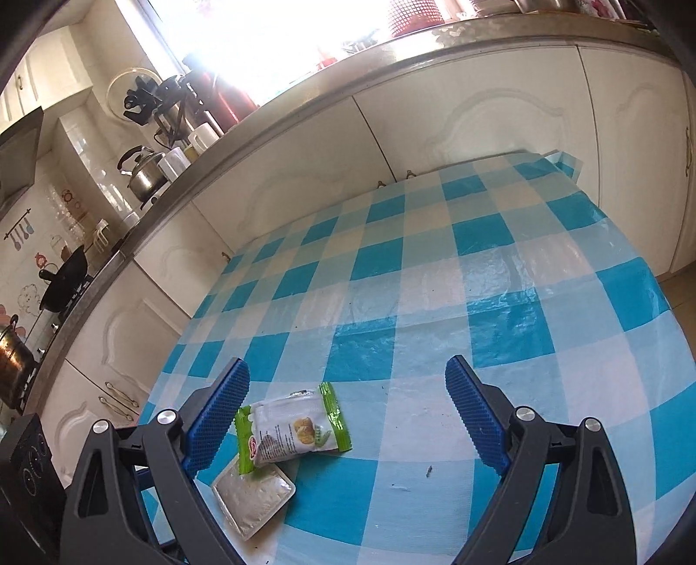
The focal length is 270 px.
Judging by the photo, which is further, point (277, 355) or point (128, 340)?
point (128, 340)

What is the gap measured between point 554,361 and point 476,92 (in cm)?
37.4

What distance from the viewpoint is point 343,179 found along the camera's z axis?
0.431 metres

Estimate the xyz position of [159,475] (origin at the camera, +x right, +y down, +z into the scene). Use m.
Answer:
(-0.047, 0.047, 0.041)

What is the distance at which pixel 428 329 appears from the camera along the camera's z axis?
7.43 inches

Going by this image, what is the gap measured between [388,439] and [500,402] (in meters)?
0.090

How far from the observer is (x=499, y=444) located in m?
0.060

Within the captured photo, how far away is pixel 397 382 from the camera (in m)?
0.169

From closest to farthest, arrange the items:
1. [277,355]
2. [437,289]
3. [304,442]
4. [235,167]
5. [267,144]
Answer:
[304,442], [437,289], [277,355], [267,144], [235,167]

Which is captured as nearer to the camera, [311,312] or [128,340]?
[311,312]

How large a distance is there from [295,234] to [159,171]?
738mm

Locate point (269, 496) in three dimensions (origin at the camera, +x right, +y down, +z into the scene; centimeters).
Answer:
(-5.2, 13.6, 13.0)

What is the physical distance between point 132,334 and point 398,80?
938 millimetres

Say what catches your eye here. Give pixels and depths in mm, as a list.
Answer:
- wrapper (295, 428): 152 mm
- foil pouch (254, 488): 137 mm

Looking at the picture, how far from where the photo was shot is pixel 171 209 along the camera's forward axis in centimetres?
50.5

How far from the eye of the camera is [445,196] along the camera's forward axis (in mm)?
313

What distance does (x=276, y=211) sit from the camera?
0.493 m
